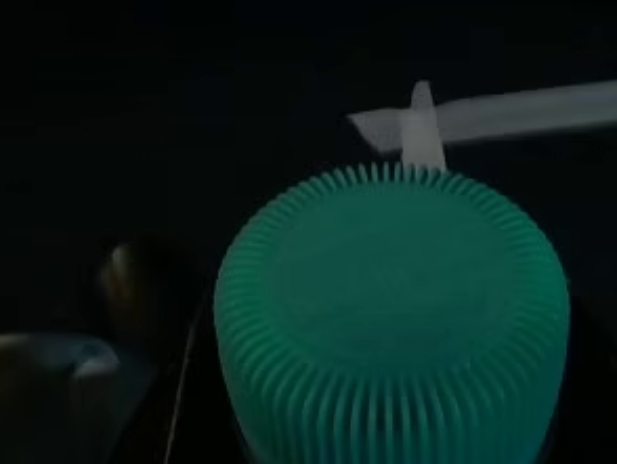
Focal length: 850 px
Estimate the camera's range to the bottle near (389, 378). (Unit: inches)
around 2.6 in
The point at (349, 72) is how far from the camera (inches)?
around 23.5 in
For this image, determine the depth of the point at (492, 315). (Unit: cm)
around 7.0 cm
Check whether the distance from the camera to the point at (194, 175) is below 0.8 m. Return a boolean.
true
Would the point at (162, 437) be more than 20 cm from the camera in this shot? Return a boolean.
false
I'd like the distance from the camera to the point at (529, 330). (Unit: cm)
around 7.0 cm
